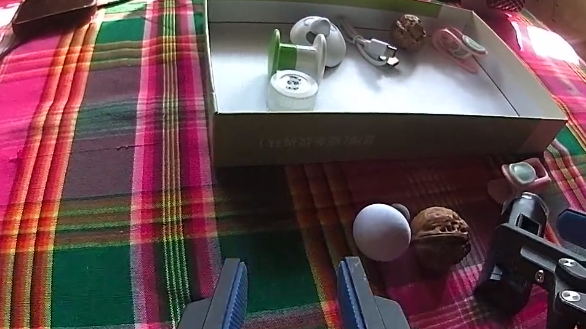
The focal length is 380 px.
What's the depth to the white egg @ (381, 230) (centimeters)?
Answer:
Approximately 15.1 centimeters.
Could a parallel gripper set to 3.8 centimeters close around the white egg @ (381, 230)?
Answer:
yes
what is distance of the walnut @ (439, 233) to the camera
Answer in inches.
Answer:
6.0 inches from the camera.
